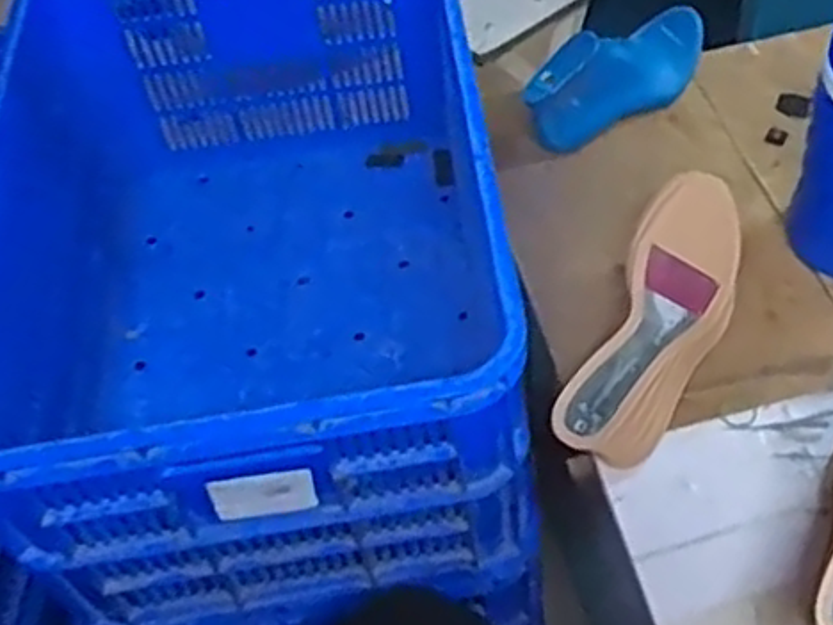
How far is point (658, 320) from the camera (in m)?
0.81
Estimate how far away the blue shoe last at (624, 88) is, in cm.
104.4
